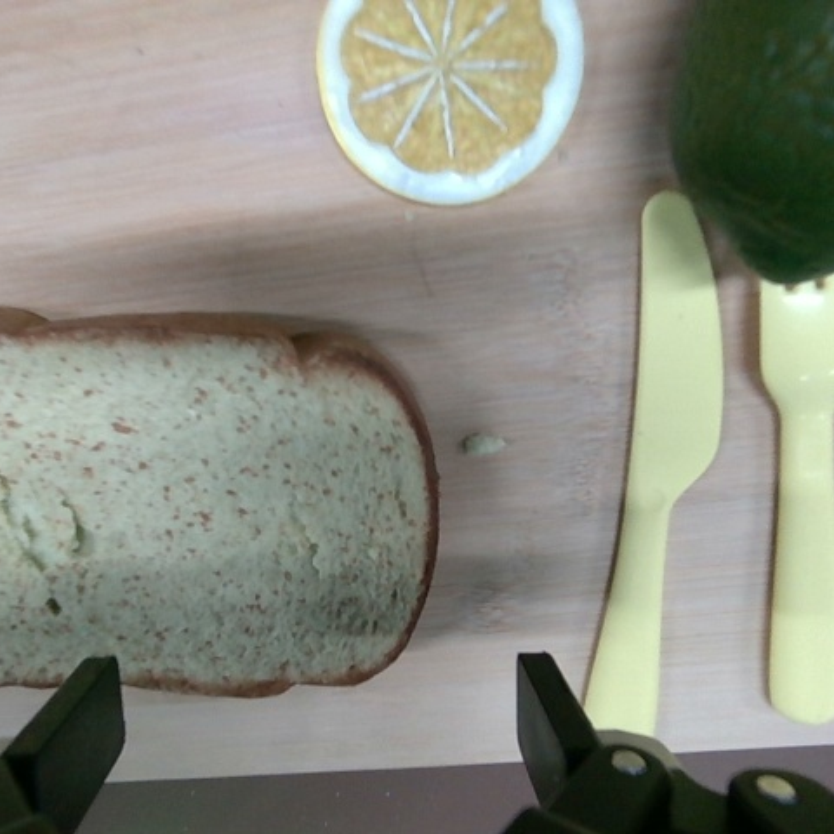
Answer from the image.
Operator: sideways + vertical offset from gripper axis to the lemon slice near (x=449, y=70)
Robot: 2.9 cm to the right / 13.8 cm up
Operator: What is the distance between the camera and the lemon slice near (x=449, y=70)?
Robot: About 14.8 cm
